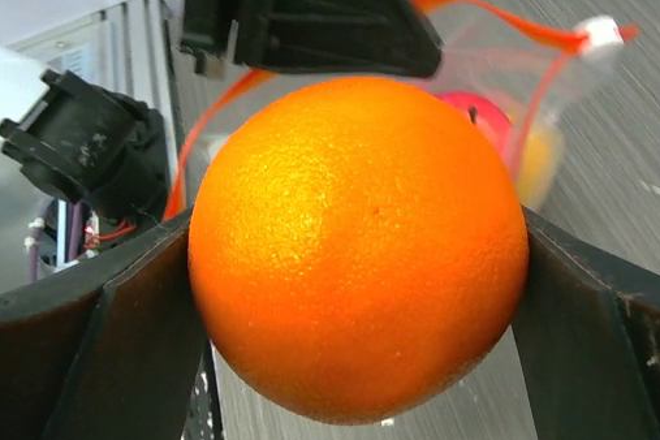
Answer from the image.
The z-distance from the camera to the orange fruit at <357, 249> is 9.1 centimetres.
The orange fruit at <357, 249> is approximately 7.0 centimetres in width.
